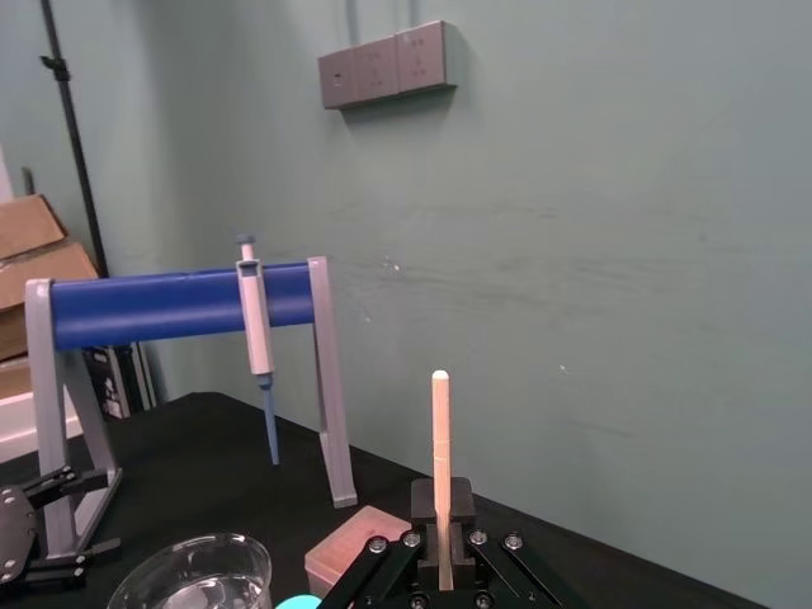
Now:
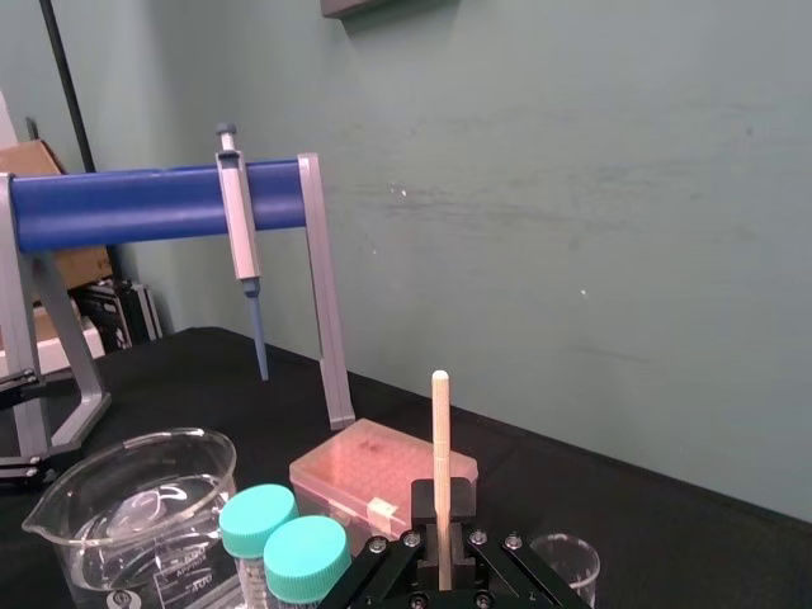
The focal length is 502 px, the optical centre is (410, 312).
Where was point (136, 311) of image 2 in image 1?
[131, 368]
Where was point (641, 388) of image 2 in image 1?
[617, 458]
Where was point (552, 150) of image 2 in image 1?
[533, 240]
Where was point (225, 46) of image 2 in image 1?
[229, 124]
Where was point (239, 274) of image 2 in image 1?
[254, 370]
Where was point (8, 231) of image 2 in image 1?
[47, 332]
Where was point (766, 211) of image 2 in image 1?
[721, 306]
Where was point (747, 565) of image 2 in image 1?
out of view
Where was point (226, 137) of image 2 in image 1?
[246, 247]
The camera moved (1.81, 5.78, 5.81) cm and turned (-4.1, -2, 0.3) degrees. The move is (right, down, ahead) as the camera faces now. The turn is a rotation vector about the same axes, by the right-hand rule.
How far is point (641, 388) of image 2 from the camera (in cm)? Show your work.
Same point in image 1: (617, 458)
Lens distortion: small
With the camera's turn undone = (617, 458) rotated by (4.1, 2, -0.3) degrees = (635, 421)
Disparity in y = 421 − 388 = 33 px
Pixels from centre = 421 − 312 = 109 px
Depth = (focal length × move down − pixels from centre × move ahead) ÷ disparity = (502 × 5.78 − 109 × 5.81) ÷ 33 = (2901.56 − 633.29) ÷ 33 = 2268.27 ÷ 33 = 68.7 cm
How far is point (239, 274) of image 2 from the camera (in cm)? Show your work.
Same point in image 1: (254, 370)
Lens distortion: small
With the camera's turn undone = (254, 370) rotated by (4.1, 2, -0.3) degrees = (274, 334)
Disparity in y = 334 − 274 = 60 px
Pixels from centre = 334 − 312 = 22 px
Depth = (focal length × move down − pixels from centre × move ahead) ÷ disparity = (502 × 5.78 − 22 × 5.81) ÷ 60 = (2901.56 − 127.82) ÷ 60 = 2773.74 ÷ 60 = 46.2 cm
